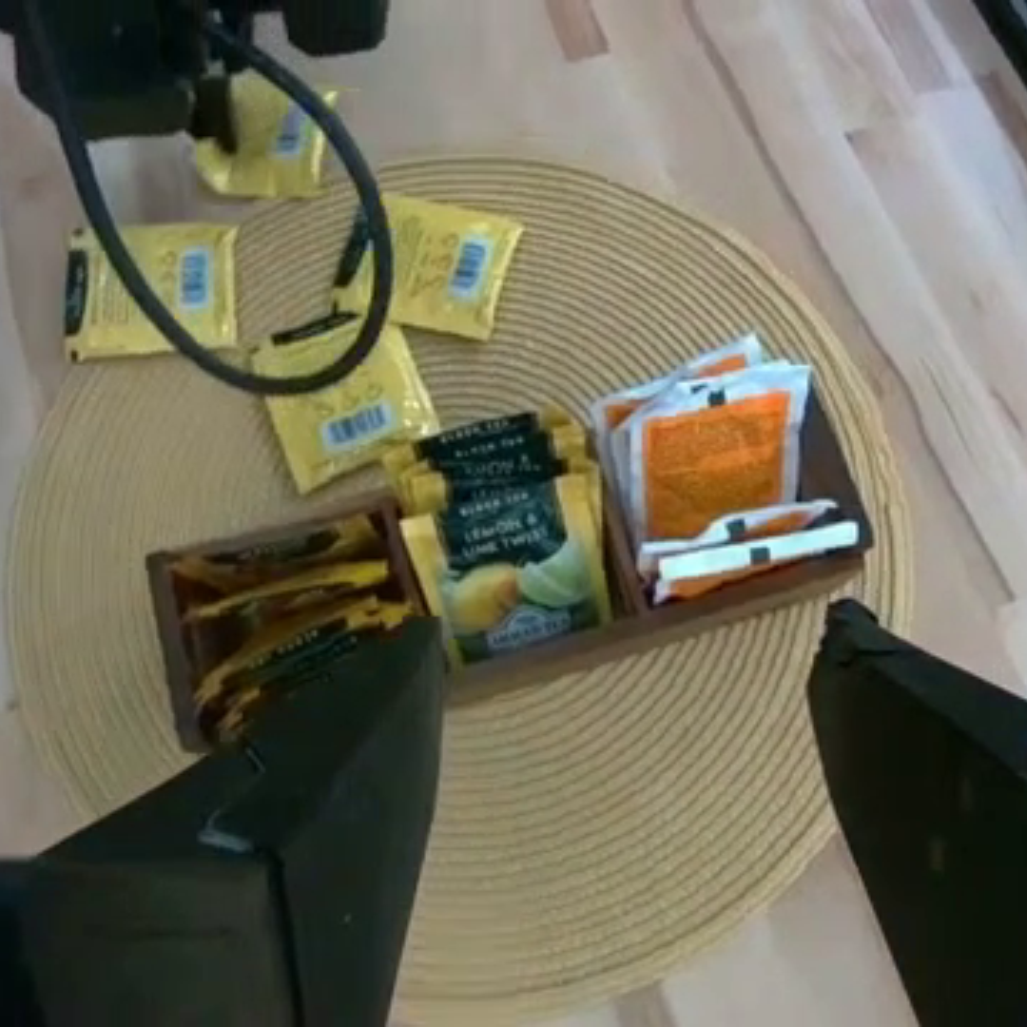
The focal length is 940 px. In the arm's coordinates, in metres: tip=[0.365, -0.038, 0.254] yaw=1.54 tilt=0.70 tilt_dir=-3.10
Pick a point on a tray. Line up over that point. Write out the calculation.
Tray: pixel (797, 583)
Going straight down, the gripper lands at: (621, 781)
Offset right in the image: about 0.059 m
Offset up in the image: about 0.062 m
Image right, in the arm's axes = (cos(yaw), sin(yaw)) = (cos(1.54), sin(1.54)) = (0.031, 1.000)
Image up, in the arm's axes = (-sin(yaw), cos(yaw)) = (-1.000, 0.031)
Move = offset right * image right + offset up * image up = 0.059 * (0.031, 1.000) + 0.062 * (-1.000, 0.031) = (-0.060, 0.061) m
New position = tip + move = (0.365, -0.038) + (-0.060, 0.061) = (0.305, 0.023) m
Distance to move = sqrt((-0.060)^2 + 0.061^2) = 0.086 m
Lined up before the move (within 0.02 m)? 0.086 >= 0.02, so no
